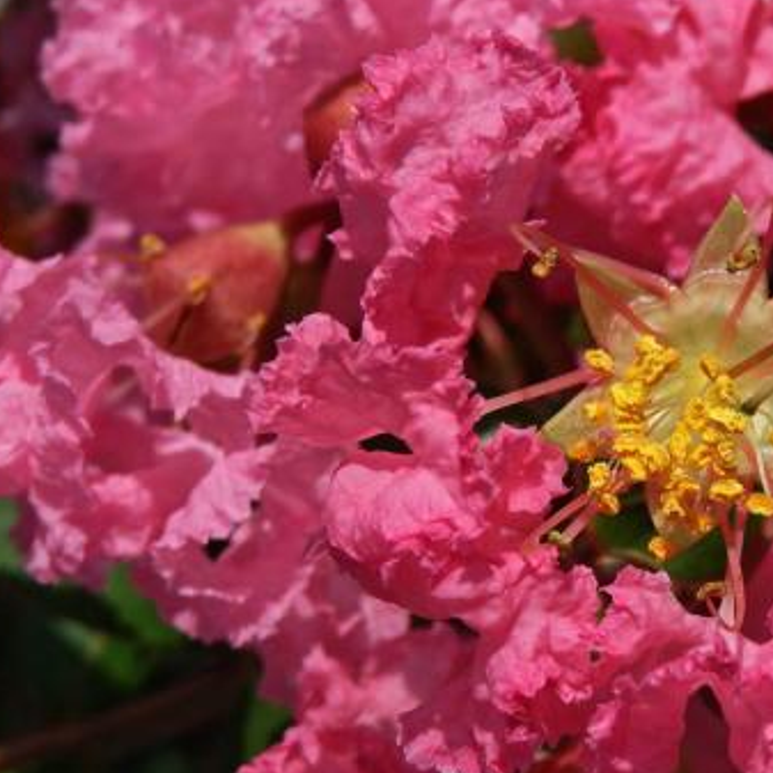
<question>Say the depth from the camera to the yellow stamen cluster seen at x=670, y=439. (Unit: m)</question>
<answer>around 0.16 m</answer>
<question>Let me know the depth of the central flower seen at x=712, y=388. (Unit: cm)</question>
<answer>around 16 cm</answer>
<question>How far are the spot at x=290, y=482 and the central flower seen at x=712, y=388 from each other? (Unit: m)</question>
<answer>around 0.02 m</answer>
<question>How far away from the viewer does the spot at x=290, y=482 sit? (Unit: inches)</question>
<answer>around 7 in</answer>
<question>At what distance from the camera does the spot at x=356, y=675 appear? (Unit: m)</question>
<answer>around 0.17 m</answer>
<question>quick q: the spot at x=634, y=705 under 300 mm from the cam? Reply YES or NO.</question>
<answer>YES</answer>
